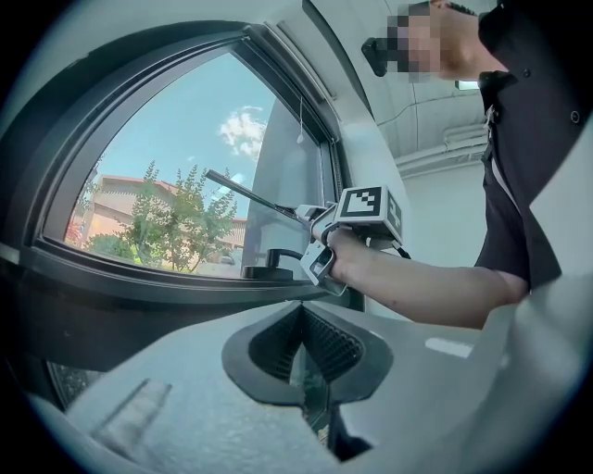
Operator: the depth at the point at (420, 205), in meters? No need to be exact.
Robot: About 1.57 meters.
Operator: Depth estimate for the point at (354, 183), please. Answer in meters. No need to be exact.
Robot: About 0.64 meters.
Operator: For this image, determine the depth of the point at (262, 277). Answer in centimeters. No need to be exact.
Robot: About 24 centimeters.
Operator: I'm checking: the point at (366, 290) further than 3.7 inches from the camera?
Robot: Yes.
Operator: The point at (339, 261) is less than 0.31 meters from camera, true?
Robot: Yes.
